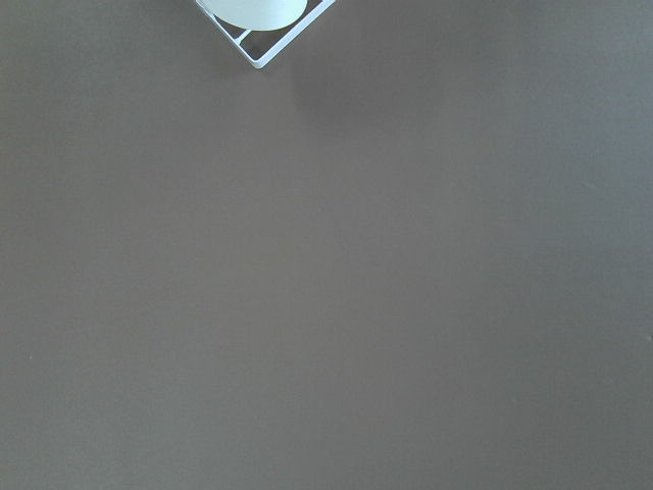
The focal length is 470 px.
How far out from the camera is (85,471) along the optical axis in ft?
1.35

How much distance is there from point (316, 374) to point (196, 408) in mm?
109

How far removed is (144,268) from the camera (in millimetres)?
413

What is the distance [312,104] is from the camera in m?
0.41

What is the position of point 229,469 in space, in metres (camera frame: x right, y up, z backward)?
(-0.084, -0.190, -0.408)

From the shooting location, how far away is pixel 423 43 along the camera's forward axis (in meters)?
0.41

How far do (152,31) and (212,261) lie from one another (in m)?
0.21

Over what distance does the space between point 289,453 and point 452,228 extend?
23.8cm

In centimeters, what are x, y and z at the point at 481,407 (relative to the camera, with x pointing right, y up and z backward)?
(13.0, -13.5, -40.0)

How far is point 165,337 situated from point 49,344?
0.10 meters

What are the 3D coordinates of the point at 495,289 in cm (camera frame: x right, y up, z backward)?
(14.2, -3.5, -40.1)

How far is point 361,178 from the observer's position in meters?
0.41

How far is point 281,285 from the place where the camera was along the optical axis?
1.340 ft

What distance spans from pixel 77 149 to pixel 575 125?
43.1 centimetres

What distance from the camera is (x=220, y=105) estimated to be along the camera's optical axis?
1.355 ft

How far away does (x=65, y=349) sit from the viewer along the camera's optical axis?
1.363 feet

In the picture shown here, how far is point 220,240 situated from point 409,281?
166 millimetres

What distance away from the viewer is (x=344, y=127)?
0.41 m
